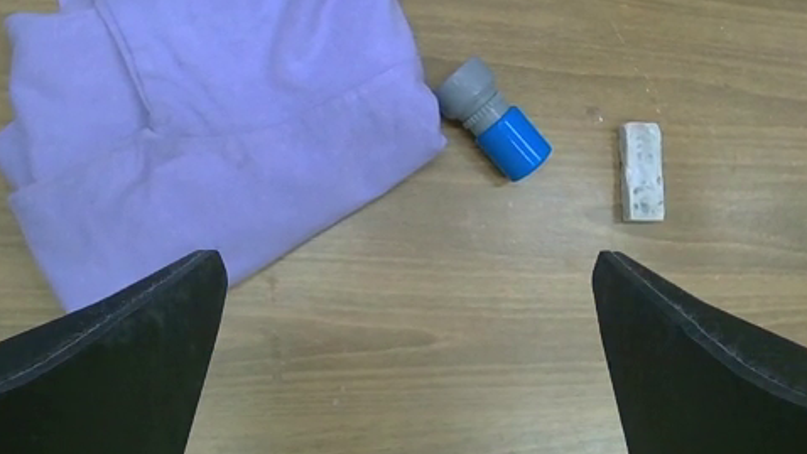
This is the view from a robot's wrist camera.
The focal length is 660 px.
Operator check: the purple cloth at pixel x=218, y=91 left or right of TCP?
left

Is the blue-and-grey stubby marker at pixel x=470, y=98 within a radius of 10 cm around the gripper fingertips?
No.

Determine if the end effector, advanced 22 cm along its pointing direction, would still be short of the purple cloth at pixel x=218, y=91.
No.

